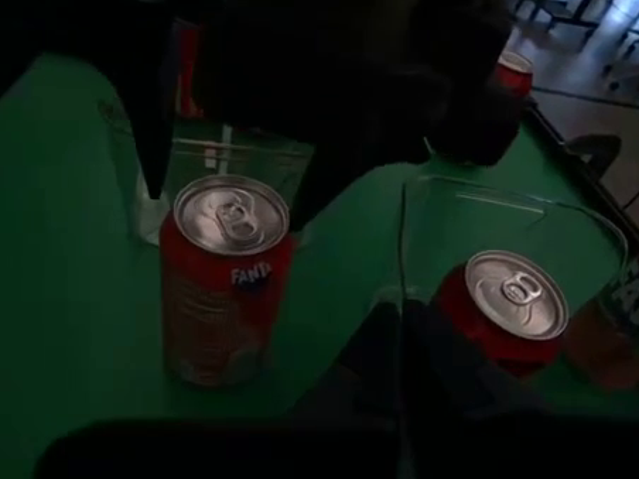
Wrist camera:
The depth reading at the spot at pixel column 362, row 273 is 0.385 m.
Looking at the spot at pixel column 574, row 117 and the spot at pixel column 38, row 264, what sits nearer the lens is the spot at pixel column 38, row 264.
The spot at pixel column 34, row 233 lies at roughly 0.340 m from the camera.
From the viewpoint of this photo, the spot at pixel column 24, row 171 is 0.379 m away.
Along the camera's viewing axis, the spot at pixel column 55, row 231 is 0.346 m out.
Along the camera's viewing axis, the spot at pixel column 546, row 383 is 0.346 m out.
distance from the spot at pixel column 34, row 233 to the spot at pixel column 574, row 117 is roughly 3.445 m
